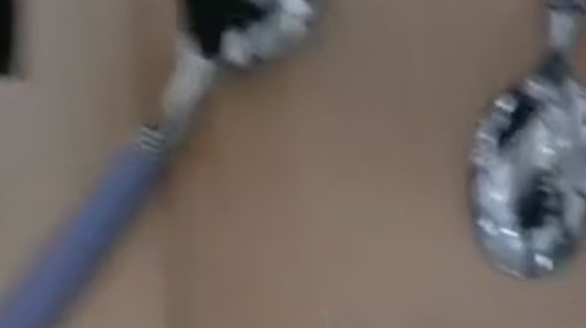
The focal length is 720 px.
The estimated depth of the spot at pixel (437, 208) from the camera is 192 mm.
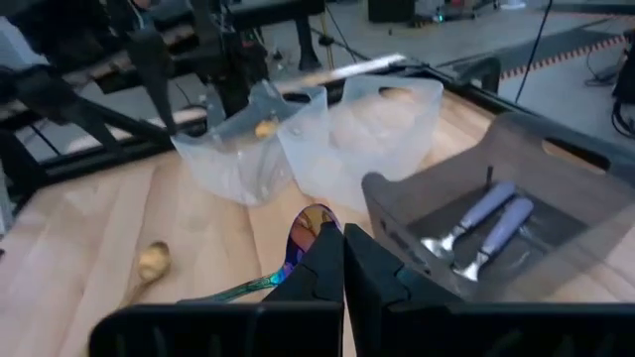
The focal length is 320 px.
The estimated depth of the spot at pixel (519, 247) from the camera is 292 mm.
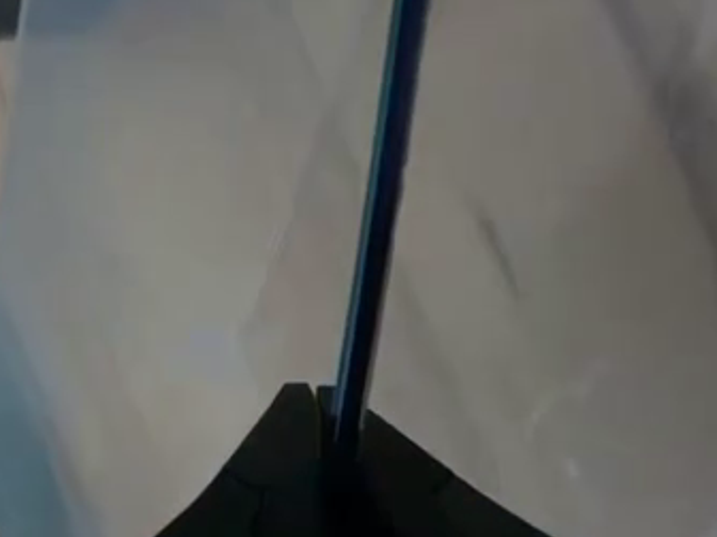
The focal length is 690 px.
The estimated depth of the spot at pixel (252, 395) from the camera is 194 mm.
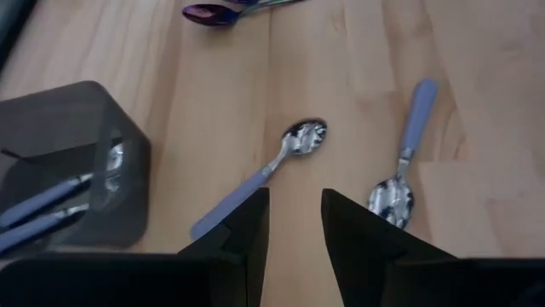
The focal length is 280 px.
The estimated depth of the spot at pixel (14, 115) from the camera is 259 mm.
